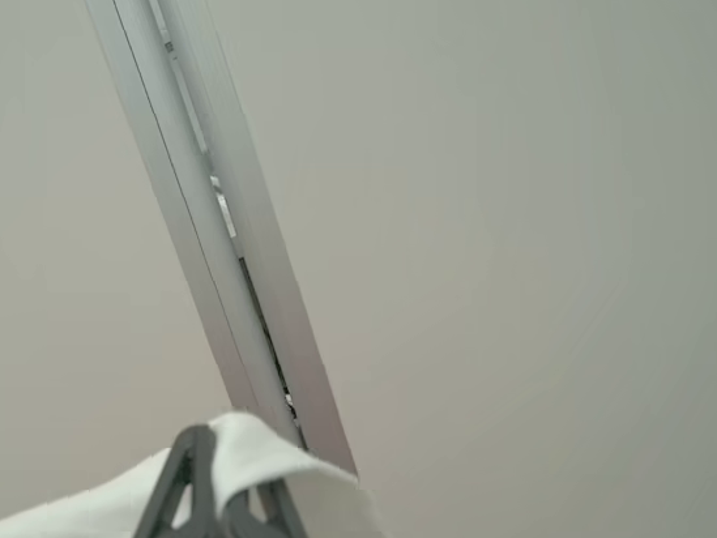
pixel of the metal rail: 187,162
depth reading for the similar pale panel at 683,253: 38.4cm
